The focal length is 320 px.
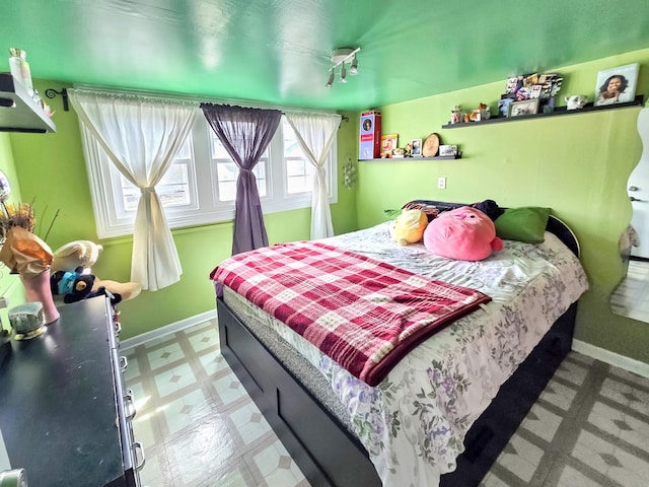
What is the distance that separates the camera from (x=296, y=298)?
163cm

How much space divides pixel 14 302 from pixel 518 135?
343cm

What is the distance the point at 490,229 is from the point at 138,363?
9.26 feet

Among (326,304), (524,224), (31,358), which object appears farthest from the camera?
(524,224)

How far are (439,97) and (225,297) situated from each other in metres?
2.61

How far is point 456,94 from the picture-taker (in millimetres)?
2840

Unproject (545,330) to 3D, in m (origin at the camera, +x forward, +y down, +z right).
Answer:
(1.74, 0.48, 1.21)

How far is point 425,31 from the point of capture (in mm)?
1582

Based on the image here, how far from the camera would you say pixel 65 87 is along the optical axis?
88.0 inches

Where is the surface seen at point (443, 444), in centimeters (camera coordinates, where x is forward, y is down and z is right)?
(105, 67, 39)

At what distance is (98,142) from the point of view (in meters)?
2.36

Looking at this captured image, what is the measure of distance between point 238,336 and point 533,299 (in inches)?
70.4

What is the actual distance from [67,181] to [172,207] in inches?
29.2

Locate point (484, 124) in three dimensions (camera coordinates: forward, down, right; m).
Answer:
(2.64, -1.00, 1.34)

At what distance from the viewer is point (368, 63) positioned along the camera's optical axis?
2016 mm

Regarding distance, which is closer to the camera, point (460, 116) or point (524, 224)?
point (524, 224)

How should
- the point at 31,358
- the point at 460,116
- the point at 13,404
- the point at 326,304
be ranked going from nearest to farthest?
the point at 13,404, the point at 31,358, the point at 326,304, the point at 460,116

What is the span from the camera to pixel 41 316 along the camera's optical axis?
1247 millimetres

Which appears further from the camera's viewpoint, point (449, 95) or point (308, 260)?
point (449, 95)

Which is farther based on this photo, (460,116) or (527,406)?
(460,116)

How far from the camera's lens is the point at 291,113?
331 centimetres

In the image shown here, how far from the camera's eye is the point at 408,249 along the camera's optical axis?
245 cm

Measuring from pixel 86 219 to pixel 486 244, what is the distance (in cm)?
293
